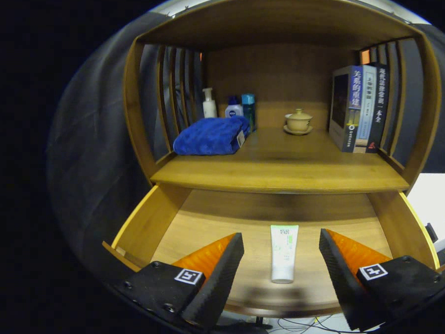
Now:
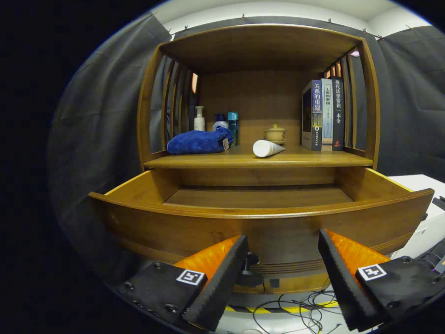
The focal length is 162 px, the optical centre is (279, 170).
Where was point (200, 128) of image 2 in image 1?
[211, 114]
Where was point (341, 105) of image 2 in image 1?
[384, 100]
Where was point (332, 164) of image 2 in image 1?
[363, 190]
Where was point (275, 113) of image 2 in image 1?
[299, 94]
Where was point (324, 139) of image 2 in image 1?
[358, 140]
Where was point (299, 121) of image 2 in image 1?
[327, 105]
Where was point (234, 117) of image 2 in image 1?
[249, 101]
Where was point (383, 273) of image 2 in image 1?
on the gripper
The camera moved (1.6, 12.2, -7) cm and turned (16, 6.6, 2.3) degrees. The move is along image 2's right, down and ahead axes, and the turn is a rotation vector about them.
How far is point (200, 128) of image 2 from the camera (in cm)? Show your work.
Same point in image 1: (211, 114)
Lens distortion: too large to triangulate
Depth ≈ 57.4 cm
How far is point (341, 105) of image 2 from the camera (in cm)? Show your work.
Same point in image 1: (384, 100)
Lens distortion: too large to triangulate
Depth ≈ 43.6 cm
